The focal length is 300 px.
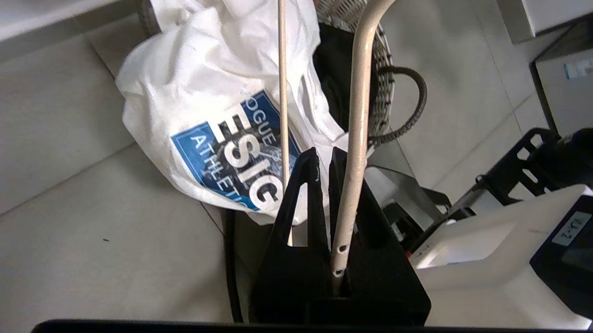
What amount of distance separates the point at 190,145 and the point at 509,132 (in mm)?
1344

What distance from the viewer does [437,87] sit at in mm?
1049

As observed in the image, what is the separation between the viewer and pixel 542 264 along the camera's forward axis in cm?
23.1

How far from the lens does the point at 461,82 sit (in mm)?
1104

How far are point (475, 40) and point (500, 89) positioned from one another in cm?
23.1

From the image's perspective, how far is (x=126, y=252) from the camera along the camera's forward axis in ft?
2.209

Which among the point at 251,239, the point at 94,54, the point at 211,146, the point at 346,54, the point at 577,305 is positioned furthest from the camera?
the point at 251,239

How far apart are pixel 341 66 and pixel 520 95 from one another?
3.847 ft

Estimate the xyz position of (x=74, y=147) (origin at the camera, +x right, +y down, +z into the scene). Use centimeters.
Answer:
(-45.8, -4.5, 62.5)

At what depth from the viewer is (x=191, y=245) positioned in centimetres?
73.3

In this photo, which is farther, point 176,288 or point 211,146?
point 176,288

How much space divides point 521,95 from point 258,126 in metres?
1.352

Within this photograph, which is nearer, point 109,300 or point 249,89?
point 249,89

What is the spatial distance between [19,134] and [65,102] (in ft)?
0.323

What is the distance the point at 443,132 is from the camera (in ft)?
3.512

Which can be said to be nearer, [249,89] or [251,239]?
[249,89]

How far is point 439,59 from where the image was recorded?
105.2cm

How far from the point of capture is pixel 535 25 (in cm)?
114.2

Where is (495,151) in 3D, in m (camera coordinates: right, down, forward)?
(0.796, -0.073, 1.200)

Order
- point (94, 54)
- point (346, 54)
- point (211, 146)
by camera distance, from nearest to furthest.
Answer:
1. point (211, 146)
2. point (346, 54)
3. point (94, 54)

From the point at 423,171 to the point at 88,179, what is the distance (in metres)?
0.960

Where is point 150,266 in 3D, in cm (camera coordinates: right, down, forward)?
(-33.4, 22.4, 69.5)

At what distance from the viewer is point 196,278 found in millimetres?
742
